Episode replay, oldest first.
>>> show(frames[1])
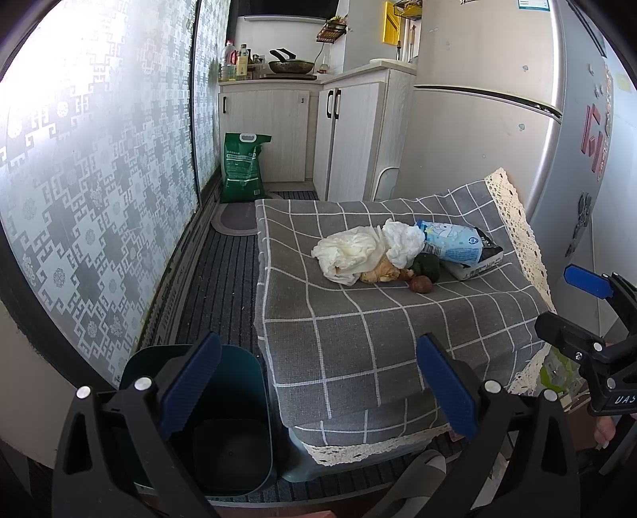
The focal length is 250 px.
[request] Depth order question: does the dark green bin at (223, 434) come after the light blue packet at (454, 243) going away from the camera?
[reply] yes
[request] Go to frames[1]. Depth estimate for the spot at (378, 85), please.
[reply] 49.7 cm
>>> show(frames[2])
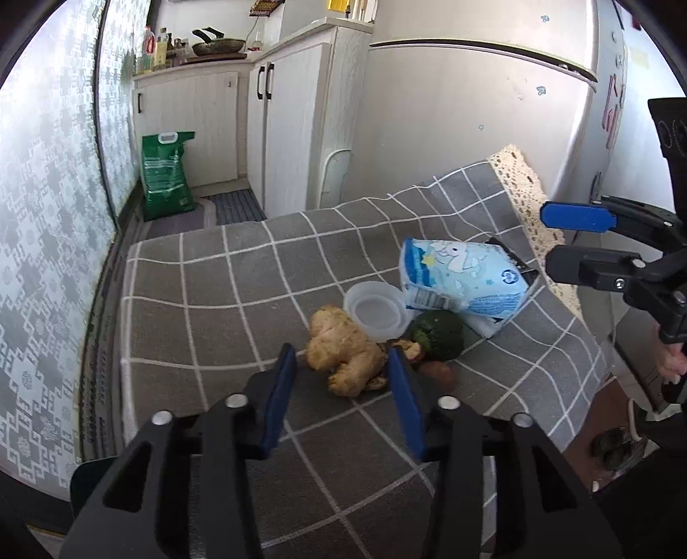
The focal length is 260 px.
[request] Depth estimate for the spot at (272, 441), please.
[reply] 6.6 cm
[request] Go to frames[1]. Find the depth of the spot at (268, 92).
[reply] 111.7 cm
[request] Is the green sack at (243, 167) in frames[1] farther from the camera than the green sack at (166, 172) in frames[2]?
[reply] yes
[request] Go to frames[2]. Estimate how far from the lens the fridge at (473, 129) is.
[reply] 24.5 cm
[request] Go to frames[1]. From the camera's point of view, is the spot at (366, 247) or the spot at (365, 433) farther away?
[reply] the spot at (366, 247)
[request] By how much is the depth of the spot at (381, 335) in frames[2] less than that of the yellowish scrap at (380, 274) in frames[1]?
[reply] 6.3 cm
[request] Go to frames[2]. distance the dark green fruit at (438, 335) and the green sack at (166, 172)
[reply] 129.6 cm
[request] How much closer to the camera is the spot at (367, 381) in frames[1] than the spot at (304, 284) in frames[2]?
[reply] 2.9 cm
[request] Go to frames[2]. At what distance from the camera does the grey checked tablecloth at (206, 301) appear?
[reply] 13.5 cm
